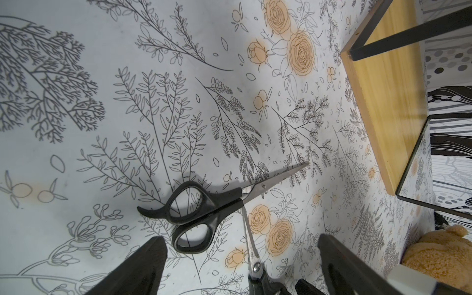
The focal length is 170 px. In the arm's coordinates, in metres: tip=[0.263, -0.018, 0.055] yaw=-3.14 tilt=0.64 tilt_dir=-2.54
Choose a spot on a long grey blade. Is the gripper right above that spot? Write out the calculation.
Long grey blade: pixel (263, 186)
Where the gripper would land: (212, 212)
Error right in the image ≈ 0.051 m
Error up in the image ≈ 0.010 m
Image right, in the arm's axes = (cos(yaw), sin(yaw)) = (cos(-3.14), sin(-3.14)) = (-1.000, -0.002)
Image up, in the arm's axes = (-sin(yaw), cos(yaw)) = (0.002, -1.000)
Move = error right × image right + error up × image up = 0.051 × (-1.000, -0.002) + 0.010 × (0.002, -1.000) = (-0.051, -0.010) m
New position = tip + move = (0.263, -0.018) + (-0.051, -0.010) = (0.212, -0.028) m
Length of the move = √((-0.051)² + (-0.010)²) = 0.052 m
Lined up (within 0.02 m)? 0.052 ≥ 0.02, so no
